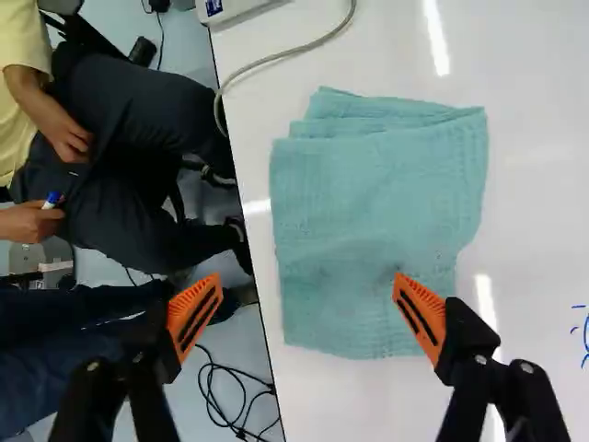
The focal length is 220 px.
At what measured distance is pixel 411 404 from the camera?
0.701 feet

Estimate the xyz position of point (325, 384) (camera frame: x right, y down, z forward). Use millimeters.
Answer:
(23, 163, 231)

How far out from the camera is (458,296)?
20.4 cm

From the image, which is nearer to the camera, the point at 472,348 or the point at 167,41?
the point at 472,348

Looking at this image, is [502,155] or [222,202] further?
[222,202]

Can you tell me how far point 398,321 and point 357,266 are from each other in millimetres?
64

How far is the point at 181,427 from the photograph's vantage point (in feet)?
3.874

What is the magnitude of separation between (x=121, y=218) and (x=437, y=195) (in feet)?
2.028

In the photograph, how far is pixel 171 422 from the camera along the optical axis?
0.264ft

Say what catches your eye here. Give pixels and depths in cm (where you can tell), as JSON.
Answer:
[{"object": "grey cable", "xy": [286, 54]}, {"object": "towel", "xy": [378, 203], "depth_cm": 19.7}]

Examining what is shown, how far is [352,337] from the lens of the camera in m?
0.210

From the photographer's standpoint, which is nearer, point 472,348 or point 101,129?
point 472,348

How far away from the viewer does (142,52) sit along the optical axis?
3.533ft

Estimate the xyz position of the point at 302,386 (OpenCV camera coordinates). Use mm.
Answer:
(-1, 169, 237)

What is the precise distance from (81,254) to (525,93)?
189.4 cm

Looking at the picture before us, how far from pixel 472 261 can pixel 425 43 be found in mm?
210

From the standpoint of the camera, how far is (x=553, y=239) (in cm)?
18.9

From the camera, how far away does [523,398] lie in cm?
8.7
